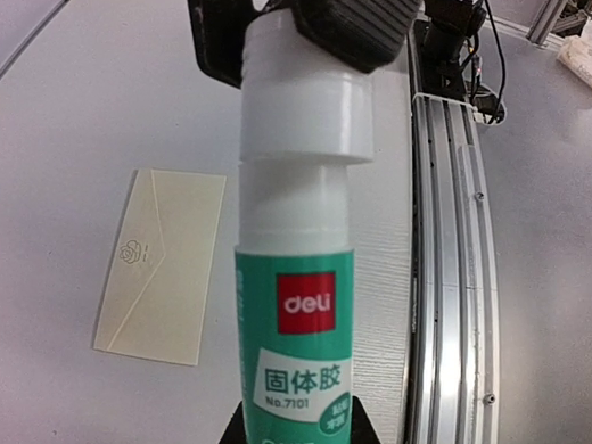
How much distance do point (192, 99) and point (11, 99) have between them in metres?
0.33

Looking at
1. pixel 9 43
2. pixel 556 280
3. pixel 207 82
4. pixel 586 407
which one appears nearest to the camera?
pixel 586 407

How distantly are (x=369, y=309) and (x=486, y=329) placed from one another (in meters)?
0.13

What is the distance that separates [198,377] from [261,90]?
0.35 m

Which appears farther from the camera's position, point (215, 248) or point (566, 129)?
point (566, 129)

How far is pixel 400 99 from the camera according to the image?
538 millimetres

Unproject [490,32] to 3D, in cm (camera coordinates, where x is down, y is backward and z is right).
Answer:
(-38.0, -65.0, 39.0)

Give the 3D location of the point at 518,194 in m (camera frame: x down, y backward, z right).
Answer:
(-0.037, -0.463, 0.299)

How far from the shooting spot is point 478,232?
425 mm

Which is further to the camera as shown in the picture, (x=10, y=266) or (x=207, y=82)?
(x=207, y=82)

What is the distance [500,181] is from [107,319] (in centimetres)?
50.5

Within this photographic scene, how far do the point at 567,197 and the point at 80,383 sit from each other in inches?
25.92

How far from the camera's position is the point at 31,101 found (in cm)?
50.0

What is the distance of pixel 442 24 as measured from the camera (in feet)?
1.67

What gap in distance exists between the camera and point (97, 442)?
301mm

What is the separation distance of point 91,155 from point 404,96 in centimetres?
44.9

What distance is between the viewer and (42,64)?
0.54m

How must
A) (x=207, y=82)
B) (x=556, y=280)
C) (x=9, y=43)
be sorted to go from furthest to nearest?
(x=9, y=43) → (x=207, y=82) → (x=556, y=280)

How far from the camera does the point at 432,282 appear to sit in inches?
15.52

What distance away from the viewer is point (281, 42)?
4.8 centimetres

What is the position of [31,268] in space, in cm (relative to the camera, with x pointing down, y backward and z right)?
(5.4, -37.7, -30.7)

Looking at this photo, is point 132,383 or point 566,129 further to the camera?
point 566,129

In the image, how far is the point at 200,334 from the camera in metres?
0.36
